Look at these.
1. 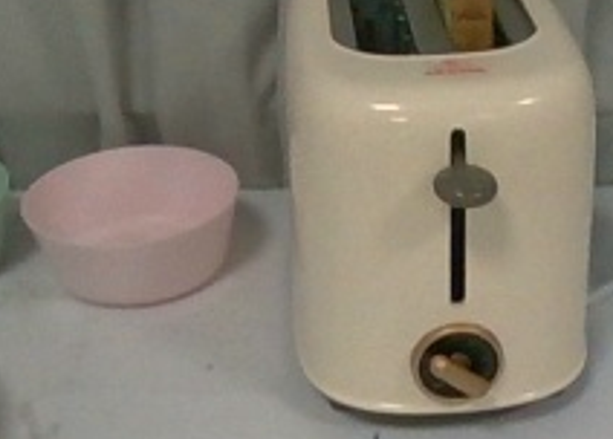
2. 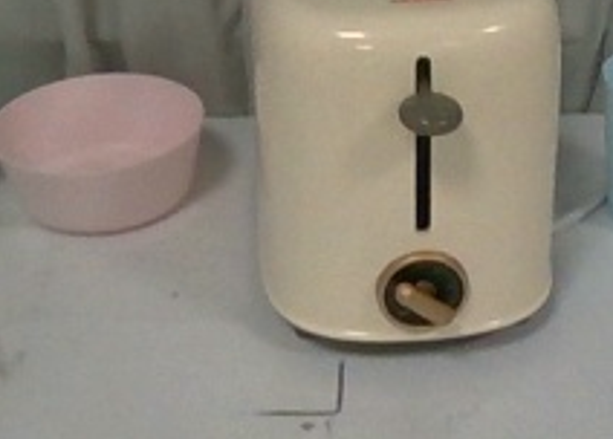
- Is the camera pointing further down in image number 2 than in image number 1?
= yes
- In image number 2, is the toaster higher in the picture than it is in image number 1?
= yes
